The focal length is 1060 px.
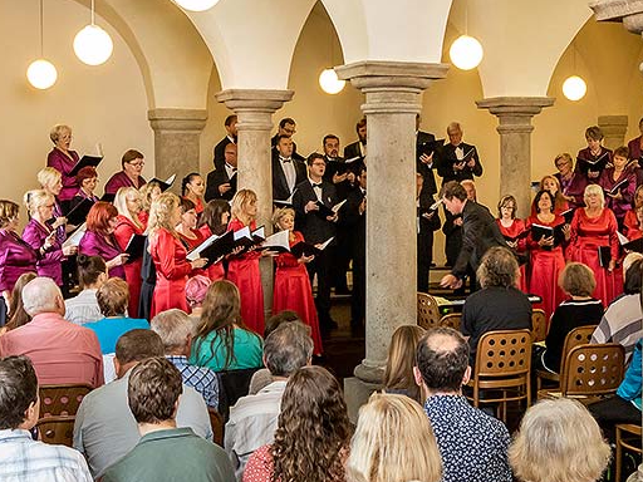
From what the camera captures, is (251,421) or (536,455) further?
(251,421)

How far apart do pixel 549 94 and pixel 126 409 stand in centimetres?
1315

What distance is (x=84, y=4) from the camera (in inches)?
514

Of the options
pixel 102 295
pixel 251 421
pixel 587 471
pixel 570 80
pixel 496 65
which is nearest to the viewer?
pixel 587 471

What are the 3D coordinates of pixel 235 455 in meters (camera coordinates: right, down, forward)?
(-0.31, 0.79, 3.98)

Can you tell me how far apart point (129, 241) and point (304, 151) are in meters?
7.19

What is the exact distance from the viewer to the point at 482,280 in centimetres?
611

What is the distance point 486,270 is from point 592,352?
0.88 meters

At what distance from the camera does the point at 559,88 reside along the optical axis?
633 inches

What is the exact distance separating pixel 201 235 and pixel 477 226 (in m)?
2.16

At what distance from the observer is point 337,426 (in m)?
3.16

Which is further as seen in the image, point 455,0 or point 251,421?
point 455,0

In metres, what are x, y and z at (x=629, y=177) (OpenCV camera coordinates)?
(3.18, -0.65, 10.78)

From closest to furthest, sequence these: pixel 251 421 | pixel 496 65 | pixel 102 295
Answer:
pixel 251 421, pixel 102 295, pixel 496 65

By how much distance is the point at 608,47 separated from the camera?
15.6m

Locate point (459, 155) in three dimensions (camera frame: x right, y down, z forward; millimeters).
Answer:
(1541, -964, 11844)

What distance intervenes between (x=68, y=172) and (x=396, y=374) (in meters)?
7.57

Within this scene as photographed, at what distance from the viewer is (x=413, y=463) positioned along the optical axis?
2.74 metres

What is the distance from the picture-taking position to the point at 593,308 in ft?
20.1

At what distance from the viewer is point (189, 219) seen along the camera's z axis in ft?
26.4

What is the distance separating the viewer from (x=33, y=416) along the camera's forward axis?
3.17m

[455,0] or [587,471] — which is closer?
[587,471]

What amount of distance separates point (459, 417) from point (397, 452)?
74cm
